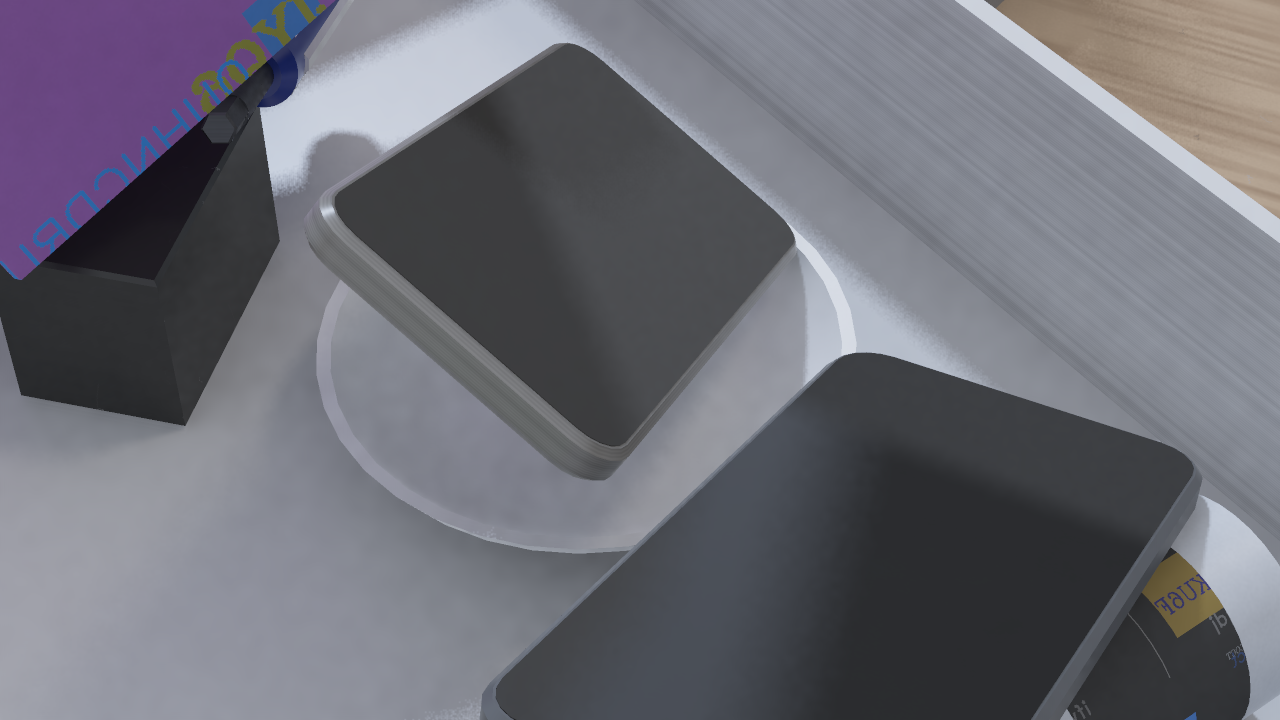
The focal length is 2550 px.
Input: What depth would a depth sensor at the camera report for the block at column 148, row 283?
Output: roughly 521 millimeters
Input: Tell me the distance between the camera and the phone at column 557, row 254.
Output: roughly 473 millimeters
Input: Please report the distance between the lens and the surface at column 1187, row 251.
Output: roughly 509 millimeters
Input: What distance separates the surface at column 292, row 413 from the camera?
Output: roughly 555 millimeters
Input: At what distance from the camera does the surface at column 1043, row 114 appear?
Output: roughly 529 millimeters
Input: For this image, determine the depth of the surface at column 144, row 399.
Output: roughly 548 millimeters
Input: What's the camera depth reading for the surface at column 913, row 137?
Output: roughly 574 millimeters
